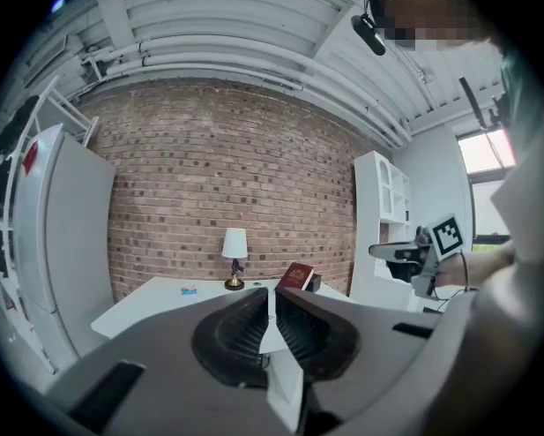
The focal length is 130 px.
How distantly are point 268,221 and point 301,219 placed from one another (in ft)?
0.95

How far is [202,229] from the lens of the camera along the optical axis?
0.84 meters

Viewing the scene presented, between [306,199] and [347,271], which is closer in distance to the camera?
[306,199]

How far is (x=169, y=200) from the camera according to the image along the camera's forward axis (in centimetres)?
77.3

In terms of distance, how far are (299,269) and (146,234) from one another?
105.3cm

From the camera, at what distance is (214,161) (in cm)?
88.1

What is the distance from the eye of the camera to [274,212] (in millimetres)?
1010

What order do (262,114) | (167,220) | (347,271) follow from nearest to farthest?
(167,220), (262,114), (347,271)

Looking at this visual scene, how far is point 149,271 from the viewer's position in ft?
2.27

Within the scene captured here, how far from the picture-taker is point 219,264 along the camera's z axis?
0.86 meters

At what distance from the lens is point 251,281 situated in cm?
89.9

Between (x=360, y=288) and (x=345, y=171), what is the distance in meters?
1.20

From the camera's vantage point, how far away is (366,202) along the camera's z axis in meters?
1.12

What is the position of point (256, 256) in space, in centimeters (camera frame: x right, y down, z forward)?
(-11.6, 28.3, 94.9)

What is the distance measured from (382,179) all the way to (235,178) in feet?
4.48

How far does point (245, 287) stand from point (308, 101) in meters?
1.91

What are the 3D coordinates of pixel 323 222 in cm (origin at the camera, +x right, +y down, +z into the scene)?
(45.9, 4.3, 115.2)

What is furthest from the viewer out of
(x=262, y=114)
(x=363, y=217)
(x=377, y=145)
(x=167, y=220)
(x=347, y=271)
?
(x=377, y=145)

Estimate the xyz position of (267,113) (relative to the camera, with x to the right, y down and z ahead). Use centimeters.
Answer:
(-3.6, -95.9, 103.5)

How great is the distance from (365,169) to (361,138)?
0.73 metres

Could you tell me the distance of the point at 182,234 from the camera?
792mm

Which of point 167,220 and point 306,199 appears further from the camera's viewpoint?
point 306,199

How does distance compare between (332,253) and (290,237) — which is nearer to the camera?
(290,237)
